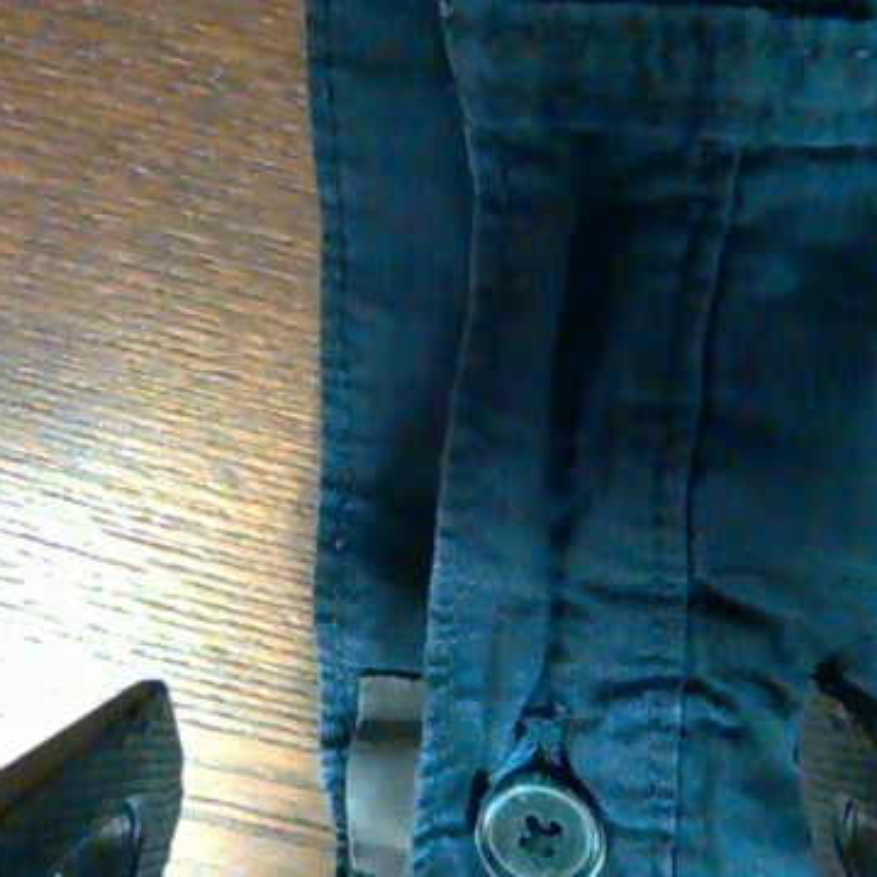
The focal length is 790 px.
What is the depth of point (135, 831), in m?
0.084
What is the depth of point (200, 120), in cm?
9.8
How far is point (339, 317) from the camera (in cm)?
10.4
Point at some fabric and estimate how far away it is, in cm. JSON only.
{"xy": [797, 269], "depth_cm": 9.7}
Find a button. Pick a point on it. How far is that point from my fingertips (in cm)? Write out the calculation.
Where the fingertips would meet: at (487, 720), depth ≈ 9.5 cm
Button: at (537, 827), depth ≈ 11.3 cm
Forward = object depth - fingertip depth = 11.3 - 9.5 = 1.8 cm
Right of the fingertips ≈ 0.7 cm
Down from the fingertips ≈ 2.2 cm
Total distance = √(forward² + right² + down²) = √(1.8² + 0.7² + 2.2²) = 2.9 cm
